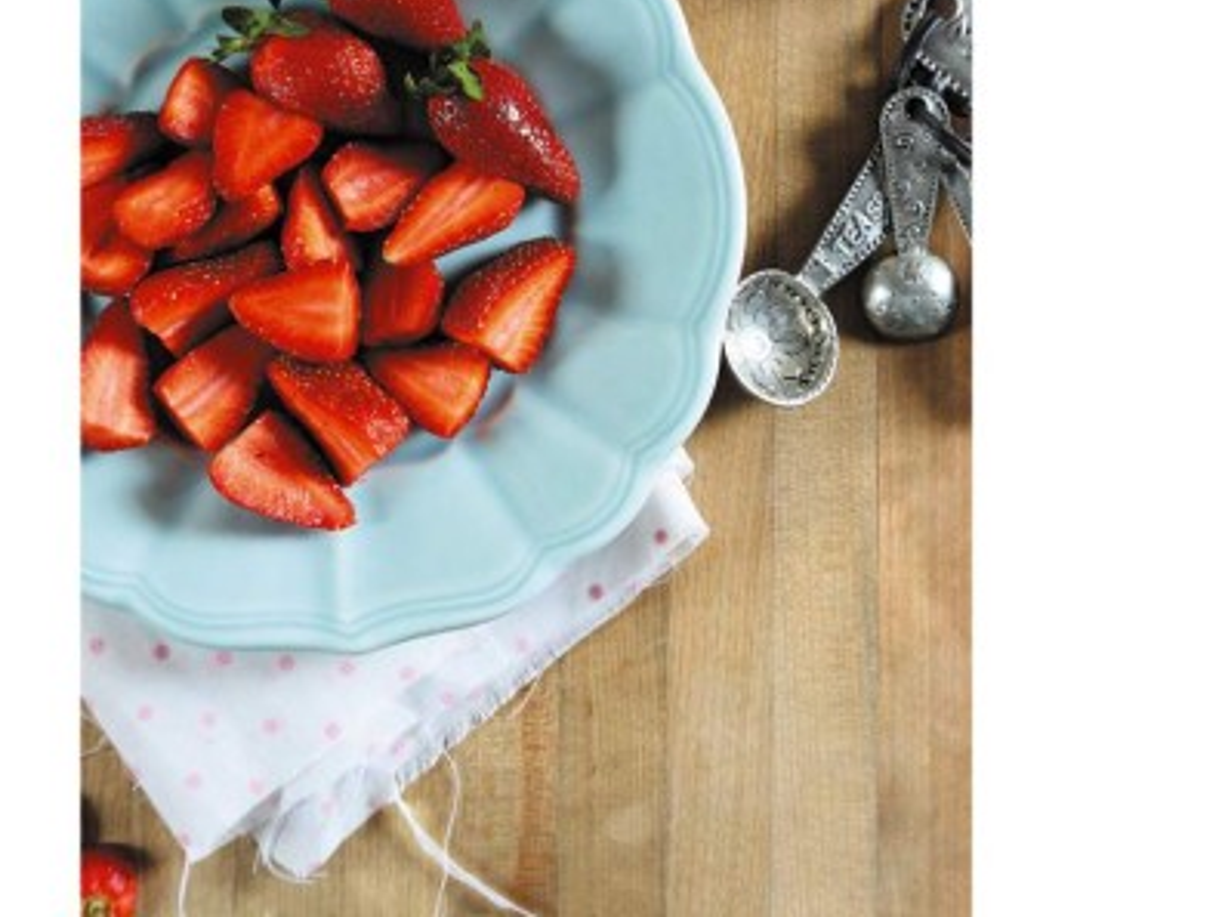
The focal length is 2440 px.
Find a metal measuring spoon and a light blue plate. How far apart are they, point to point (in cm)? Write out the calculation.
Metal measuring spoon: pixel (797, 310), depth ≈ 75.8 cm
Light blue plate: pixel (618, 233), depth ≈ 72.5 cm
Difference in the image plane ≈ 6.1 cm
Depth difference = 75.8 − 72.5 = 3.3 cm
Total distance = √(difference in the image plane² + depth difference²) = √(6.1² + 3.3²) = 6.9 cm
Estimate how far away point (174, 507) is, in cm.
71.9
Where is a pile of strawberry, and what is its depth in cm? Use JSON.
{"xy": [316, 226], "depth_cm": 72.7}
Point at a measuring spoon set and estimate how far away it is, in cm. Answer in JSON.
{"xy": [874, 217], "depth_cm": 76.2}
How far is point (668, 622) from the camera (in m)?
0.77
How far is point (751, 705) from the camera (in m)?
0.78
